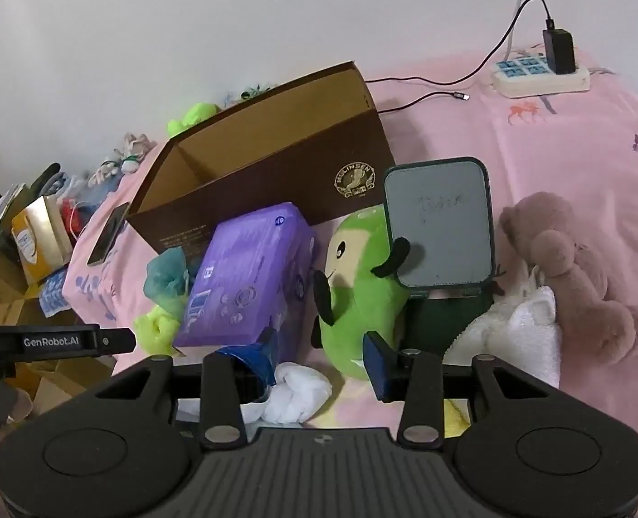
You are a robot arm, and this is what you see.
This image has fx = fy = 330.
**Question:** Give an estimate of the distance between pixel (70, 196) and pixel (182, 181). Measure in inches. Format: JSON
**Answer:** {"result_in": 22.3}

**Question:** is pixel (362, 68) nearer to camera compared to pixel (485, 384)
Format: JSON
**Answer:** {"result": false}

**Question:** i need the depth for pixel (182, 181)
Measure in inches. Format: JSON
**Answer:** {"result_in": 19.8}

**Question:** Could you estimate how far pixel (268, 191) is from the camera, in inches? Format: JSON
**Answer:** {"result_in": 13.1}

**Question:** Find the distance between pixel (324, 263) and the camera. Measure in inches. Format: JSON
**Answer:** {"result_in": 13.4}

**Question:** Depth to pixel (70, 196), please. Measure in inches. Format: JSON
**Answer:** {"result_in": 30.2}

